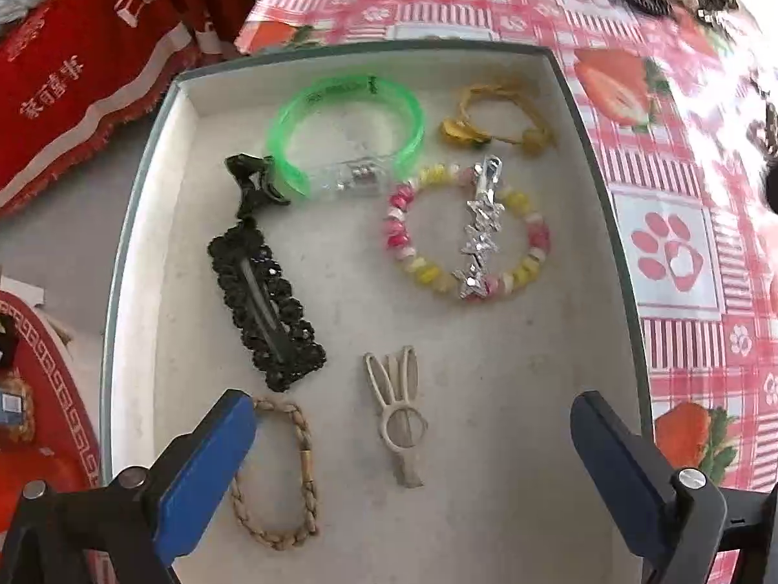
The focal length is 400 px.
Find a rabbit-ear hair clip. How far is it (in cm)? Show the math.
Position in the image: (399, 418)
Edges: (378, 422), (422, 415)
Apparent span = √((422 − 378)² + (422 − 415)²) = 45 px
Actual span ≈ 1.7 cm
Depth = focal length × actual span ÷ apparent span = 400 × 1.7 ÷ 45 = 15.1 cm
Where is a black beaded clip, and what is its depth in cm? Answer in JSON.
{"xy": [267, 305], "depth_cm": 15.6}
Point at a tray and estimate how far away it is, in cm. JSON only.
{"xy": [616, 253], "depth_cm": 14.4}
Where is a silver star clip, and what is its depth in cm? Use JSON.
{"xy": [483, 220], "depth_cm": 16.1}
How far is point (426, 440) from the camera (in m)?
0.147
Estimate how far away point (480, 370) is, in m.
0.157
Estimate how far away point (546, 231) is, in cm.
17.2
